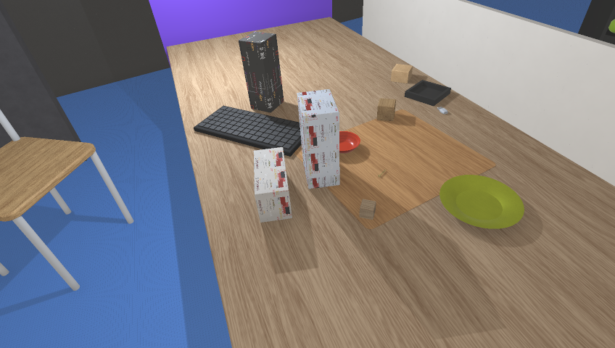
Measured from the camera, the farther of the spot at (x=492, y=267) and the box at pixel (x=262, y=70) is the box at pixel (x=262, y=70).
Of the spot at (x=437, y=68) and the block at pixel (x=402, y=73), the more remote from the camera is the spot at (x=437, y=68).
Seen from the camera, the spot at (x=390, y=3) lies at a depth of one hundred fifty-two centimetres.
